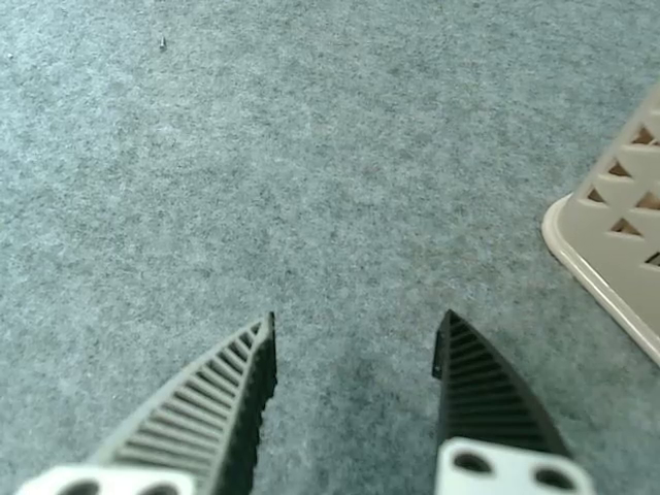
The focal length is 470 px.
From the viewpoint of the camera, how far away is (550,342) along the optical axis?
15.6 centimetres

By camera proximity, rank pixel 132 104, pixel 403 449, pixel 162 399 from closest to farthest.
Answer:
pixel 162 399, pixel 403 449, pixel 132 104

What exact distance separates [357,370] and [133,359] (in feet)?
0.239

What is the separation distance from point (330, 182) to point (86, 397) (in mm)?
111

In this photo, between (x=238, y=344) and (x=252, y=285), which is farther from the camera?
(x=252, y=285)

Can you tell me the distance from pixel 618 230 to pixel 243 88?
15.2 cm

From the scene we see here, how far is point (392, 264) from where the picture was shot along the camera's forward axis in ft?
0.546

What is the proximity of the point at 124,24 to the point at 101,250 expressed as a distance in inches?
4.67

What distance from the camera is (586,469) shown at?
0.141m

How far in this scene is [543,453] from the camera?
79 millimetres

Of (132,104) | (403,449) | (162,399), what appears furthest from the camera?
(132,104)

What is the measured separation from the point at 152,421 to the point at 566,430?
0.125 metres

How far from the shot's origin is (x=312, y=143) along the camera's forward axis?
7.43 inches

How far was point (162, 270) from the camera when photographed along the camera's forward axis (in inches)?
6.51

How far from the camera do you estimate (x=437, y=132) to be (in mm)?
191

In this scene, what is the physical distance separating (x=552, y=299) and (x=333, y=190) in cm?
8.6

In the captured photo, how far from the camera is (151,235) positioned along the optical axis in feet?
0.561

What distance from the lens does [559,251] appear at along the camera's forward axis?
16.4 centimetres

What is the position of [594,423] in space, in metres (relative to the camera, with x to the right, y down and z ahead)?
(0.086, 0.055, 0.147)

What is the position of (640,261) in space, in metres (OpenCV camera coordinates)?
(0.097, 0.004, 0.142)

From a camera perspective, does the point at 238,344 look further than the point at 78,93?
No

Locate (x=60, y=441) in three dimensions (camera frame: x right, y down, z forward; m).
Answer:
(-0.080, 0.059, 0.143)

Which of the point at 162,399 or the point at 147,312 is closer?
the point at 162,399
